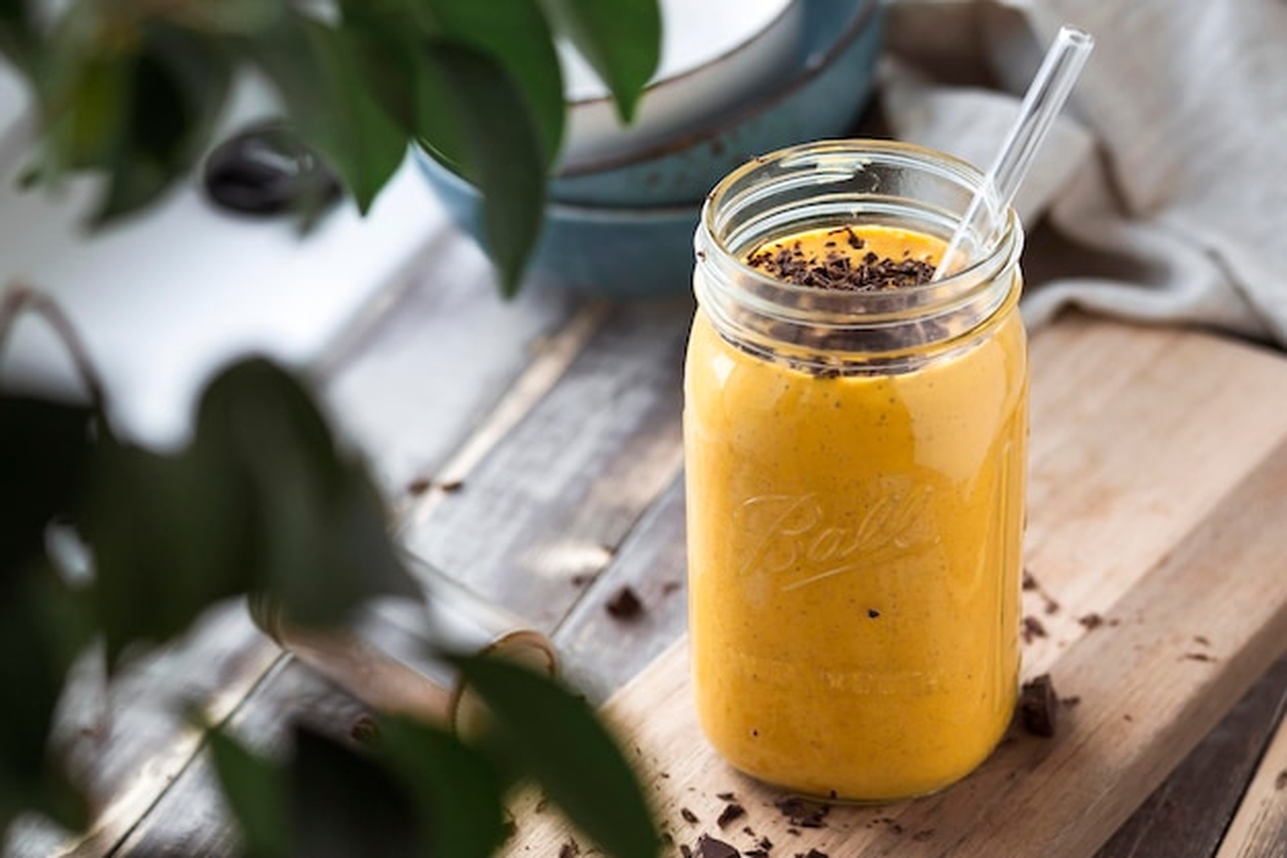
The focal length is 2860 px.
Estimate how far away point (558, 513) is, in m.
1.004
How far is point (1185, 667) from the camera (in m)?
0.900
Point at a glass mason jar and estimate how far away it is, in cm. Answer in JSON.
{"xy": [852, 486], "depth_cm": 78.0}
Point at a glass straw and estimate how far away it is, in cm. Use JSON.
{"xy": [1024, 136], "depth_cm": 80.6}
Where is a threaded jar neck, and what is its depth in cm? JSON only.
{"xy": [833, 206], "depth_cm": 83.4}
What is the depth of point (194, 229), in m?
1.282
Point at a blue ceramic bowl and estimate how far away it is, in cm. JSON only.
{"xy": [591, 241], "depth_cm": 106.7}
